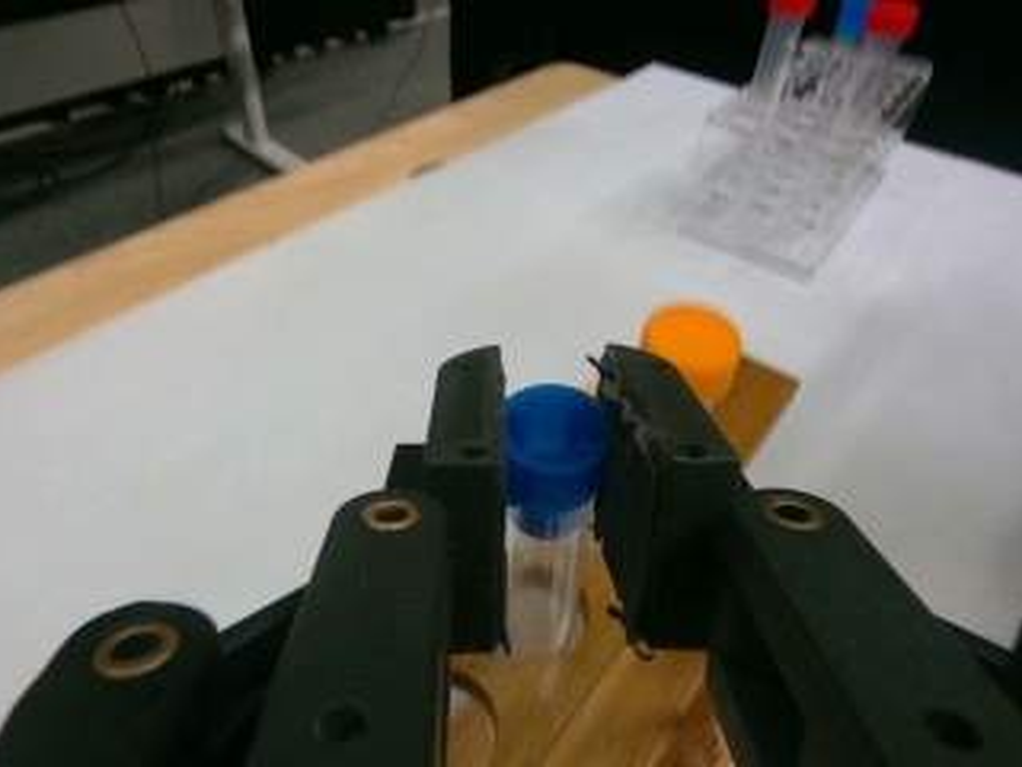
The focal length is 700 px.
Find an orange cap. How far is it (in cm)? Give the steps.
Position in the image: (691, 349)
Edge pixels: (659, 310), (735, 375)
Size in the image = sqrt((735 - 659)**2 + (375 - 310)**2) = 100 px
Physical size ~ 2.1 cm
Distance from the camera = focal length * physical size / size in the image = 700 * 2.1 / 100 = 14.7 cm
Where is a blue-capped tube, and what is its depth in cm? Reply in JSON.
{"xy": [550, 480], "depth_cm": 9.1}
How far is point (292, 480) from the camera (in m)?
0.273
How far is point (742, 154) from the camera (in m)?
0.376
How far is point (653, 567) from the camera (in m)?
0.072
